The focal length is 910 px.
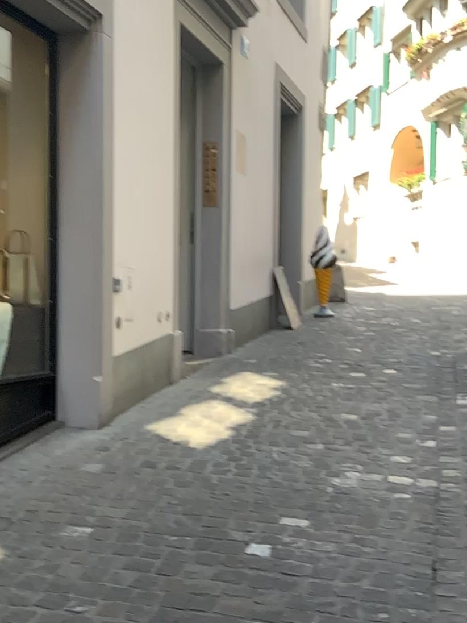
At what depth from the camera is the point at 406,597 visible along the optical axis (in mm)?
2761

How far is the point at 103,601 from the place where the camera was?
2711mm

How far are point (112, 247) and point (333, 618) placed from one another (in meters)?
2.70

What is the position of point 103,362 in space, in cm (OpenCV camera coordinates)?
(-69, 27, 481)

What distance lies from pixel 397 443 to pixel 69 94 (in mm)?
2494

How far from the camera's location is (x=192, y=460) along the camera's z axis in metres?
4.13

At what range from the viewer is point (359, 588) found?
2821 mm

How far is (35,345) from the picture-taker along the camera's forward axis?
488 centimetres

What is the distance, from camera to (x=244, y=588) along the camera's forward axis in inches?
111

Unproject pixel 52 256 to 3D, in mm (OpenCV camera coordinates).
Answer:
(-995, -304, 4981)

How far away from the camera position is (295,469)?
13.2ft

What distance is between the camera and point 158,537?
3214 millimetres

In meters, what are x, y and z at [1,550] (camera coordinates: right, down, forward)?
(-0.79, 0.81, 3.08)

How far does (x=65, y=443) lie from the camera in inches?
171
